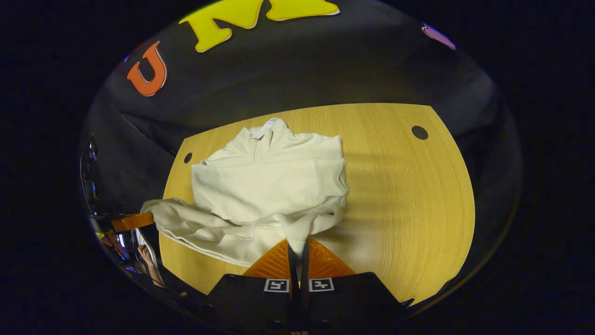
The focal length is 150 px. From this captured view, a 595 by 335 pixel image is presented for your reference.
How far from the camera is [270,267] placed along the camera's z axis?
86mm

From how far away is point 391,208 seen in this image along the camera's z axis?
0.259 metres

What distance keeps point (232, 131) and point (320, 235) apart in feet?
1.595

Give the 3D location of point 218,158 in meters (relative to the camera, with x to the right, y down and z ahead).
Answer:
(-0.262, -0.049, 0.438)

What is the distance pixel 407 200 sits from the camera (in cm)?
25.4

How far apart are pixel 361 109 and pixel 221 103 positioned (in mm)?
466

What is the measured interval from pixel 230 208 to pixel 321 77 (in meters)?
0.451

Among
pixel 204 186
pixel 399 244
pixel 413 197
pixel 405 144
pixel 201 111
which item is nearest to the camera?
pixel 399 244

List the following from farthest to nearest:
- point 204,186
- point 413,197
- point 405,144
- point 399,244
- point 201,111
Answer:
1. point 201,111
2. point 204,186
3. point 405,144
4. point 413,197
5. point 399,244

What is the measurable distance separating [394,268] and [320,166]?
314 mm

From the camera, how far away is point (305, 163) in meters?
0.346

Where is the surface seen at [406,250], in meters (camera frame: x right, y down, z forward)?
(0.228, 0.187, 0.204)

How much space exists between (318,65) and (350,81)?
0.341 feet

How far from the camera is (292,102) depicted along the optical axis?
42.6 centimetres

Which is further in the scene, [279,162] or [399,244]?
[279,162]

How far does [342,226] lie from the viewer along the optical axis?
0.272 meters

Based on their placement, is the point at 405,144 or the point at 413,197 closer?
the point at 413,197

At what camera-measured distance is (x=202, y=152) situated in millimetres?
501

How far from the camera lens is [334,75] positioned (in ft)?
1.022

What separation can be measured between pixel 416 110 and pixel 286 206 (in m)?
0.543

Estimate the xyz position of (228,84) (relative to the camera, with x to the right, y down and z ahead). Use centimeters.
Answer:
(-21.0, -29.5, 33.7)

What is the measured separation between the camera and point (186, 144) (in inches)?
22.77
